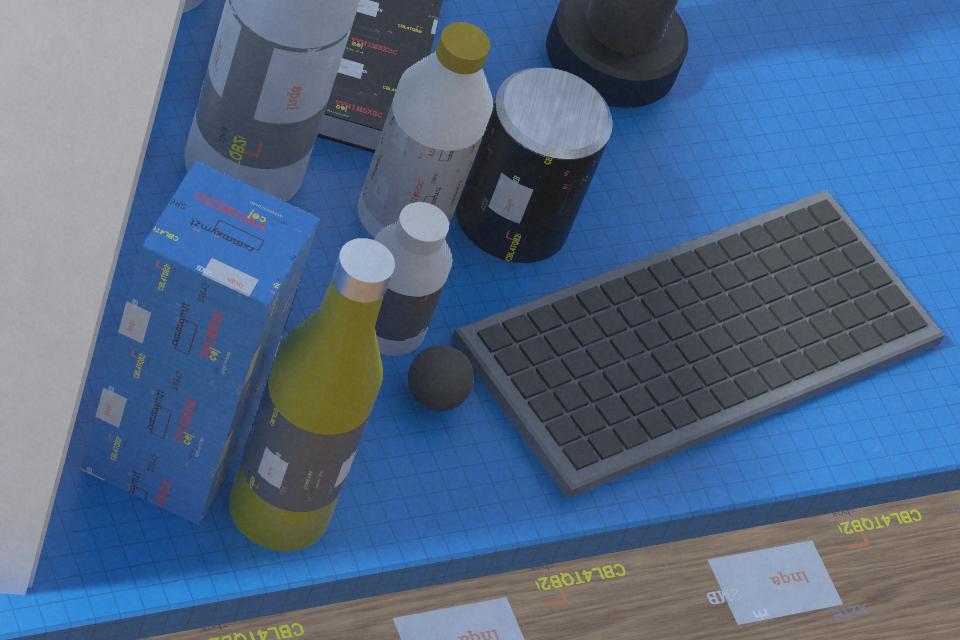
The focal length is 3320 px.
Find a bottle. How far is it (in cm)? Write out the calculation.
Position in the image: (430, 130)
Endpoints: (386, 118), (477, 150)
Size in pixels = sqrt((477 - 386)**2 + (150 - 118)**2) = 96 px
Actual size ~ 5.9 cm
Depth = focal length * actual size / size in pixels = 3320 * 5.9 / 96 = 204.0 cm
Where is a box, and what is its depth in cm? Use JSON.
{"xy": [197, 340], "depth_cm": 178.9}
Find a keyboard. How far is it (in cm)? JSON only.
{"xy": [695, 341], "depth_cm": 206.1}
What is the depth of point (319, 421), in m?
1.81
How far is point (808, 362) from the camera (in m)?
2.07
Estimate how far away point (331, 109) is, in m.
2.10
